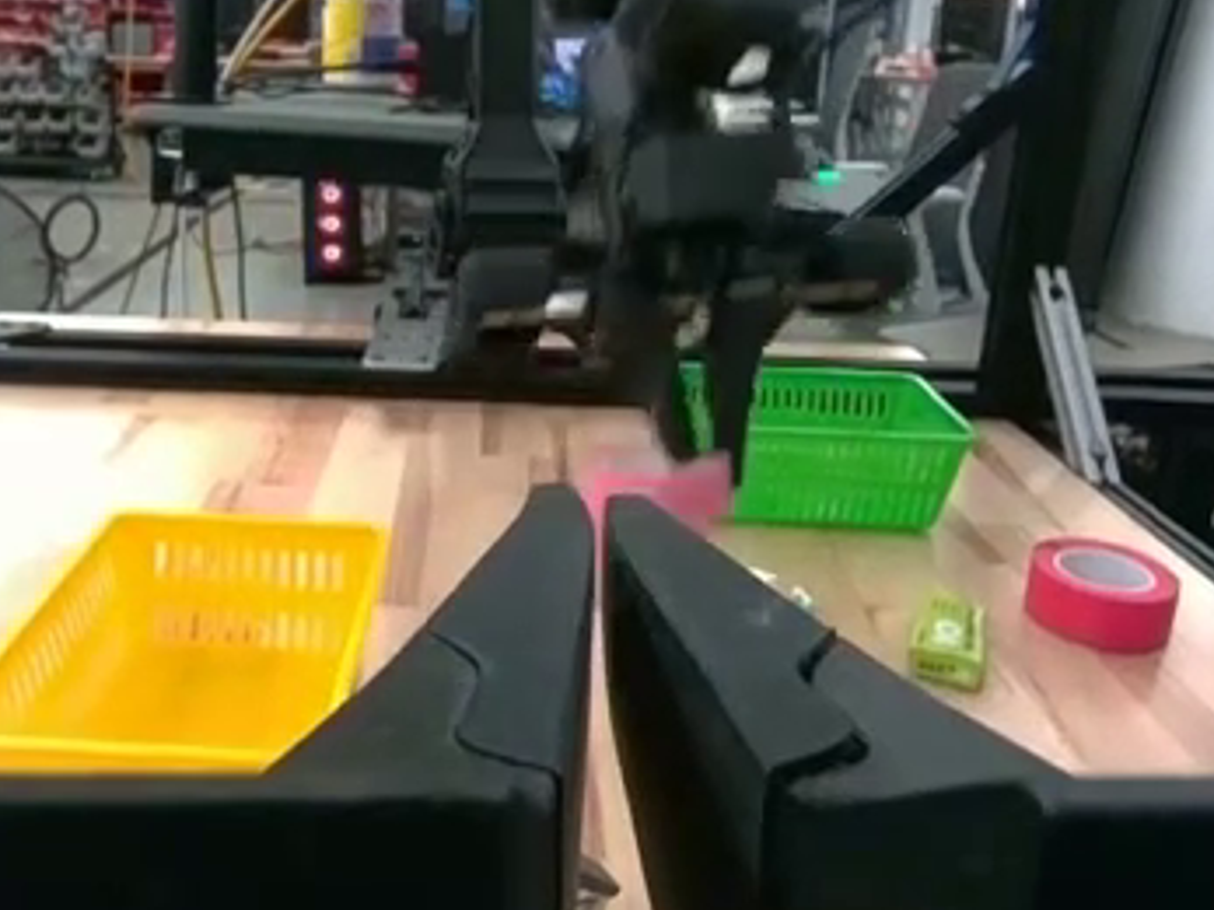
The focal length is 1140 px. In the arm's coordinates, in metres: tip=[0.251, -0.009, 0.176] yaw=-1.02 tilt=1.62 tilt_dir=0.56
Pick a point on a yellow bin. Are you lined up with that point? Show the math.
Yellow bin: pixel (176, 666)
Spot straight below the gripper: below the image
Error right in the image ≈ -0.126 m
Error up in the image ≈ 0.282 m
Image right, in the arm's axes = (cos(yaw), sin(yaw)) = (cos(-1.02), sin(-1.02)) = (0.523, -0.852)
Image up, in the arm's axes = (-sin(yaw), cos(yaw)) = (0.852, 0.523)
Move = error right × image right + error up × image up = -0.126 × (0.523, -0.852) + 0.282 × (0.852, 0.523) = (0.174, 0.255) m
Target = tip + move = (0.251, -0.009) + (0.174, 0.255) = (0.425, 0.246) m
Length of the move = √(0.174² + 0.255²) = 0.309 m
Lined up (within 0.02 m)? 0.309 ≥ 0.02, so no
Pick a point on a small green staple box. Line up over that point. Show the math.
Small green staple box: pixel (953, 624)
Spot straight below the gripper: below the image
Error right in the image ≈ 0.193 m
Error up in the image ≈ 0.330 m
Image right, in the arm's axes = (cos(yaw), sin(yaw)) = (cos(-1.02), sin(-1.02)) = (0.523, -0.852)
Image up, in the arm's axes = (-sin(yaw), cos(yaw)) = (0.852, 0.523)
Move = error right × image right + error up × image up = 0.193 × (0.523, -0.852) + 0.330 × (0.852, 0.523) = (0.382, 0.008) m
Target = tip + move = (0.251, -0.009) + (0.382, 0.008) = (0.633, -0.001) m
Length of the move = √(0.382² + 0.008²) = 0.382 m
Lined up before the move (within 0.02 m)? 0.382 ≥ 0.02, so no
